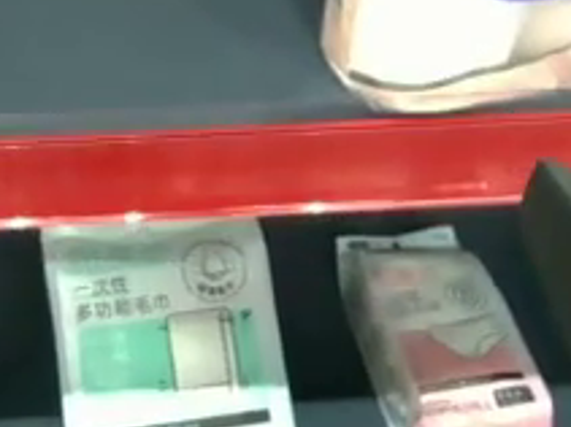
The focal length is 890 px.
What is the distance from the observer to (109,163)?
0.36 meters

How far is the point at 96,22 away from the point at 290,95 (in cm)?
9.9

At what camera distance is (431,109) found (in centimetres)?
37.8

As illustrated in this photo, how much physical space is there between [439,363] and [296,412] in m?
0.12

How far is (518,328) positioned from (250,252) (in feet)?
0.87

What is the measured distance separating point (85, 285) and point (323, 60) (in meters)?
0.32

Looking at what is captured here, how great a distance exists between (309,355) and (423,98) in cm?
41.8

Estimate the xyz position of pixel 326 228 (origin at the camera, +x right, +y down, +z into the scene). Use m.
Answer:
(0.034, 0.014, 0.821)

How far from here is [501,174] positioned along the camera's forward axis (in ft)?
1.30

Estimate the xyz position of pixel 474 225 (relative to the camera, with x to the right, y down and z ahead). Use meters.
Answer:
(0.169, 0.012, 0.857)

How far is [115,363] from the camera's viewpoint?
24.96 inches

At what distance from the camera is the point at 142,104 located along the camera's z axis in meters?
0.36

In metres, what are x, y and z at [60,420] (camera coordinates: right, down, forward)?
(-0.176, 0.163, 0.673)

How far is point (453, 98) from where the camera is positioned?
1.229 feet

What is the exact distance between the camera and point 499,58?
0.36m

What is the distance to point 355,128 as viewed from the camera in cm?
37.5

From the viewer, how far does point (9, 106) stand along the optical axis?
352 mm
